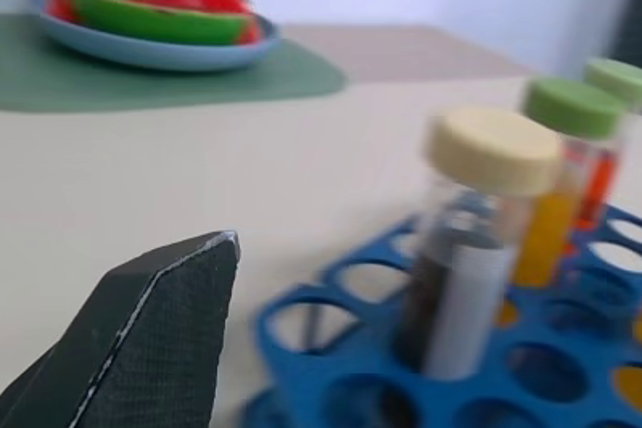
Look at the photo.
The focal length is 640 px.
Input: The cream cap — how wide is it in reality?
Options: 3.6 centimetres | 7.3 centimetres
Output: 3.6 centimetres
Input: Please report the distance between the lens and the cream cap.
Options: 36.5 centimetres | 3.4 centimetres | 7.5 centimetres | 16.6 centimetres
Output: 16.6 centimetres
